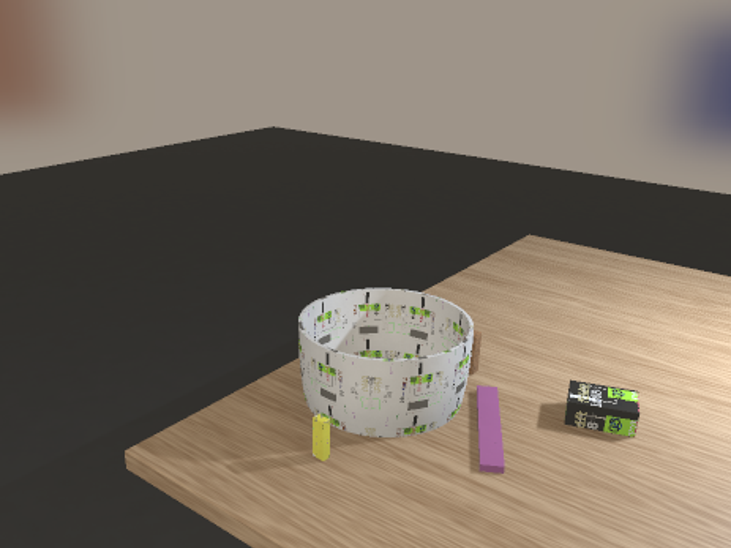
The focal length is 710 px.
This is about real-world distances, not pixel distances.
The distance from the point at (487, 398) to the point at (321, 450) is 263 mm.
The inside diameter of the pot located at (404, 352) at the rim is 227 mm.
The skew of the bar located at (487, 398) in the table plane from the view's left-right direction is 83°.
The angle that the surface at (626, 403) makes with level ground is 2°.
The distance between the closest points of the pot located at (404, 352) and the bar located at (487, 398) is 19 mm.
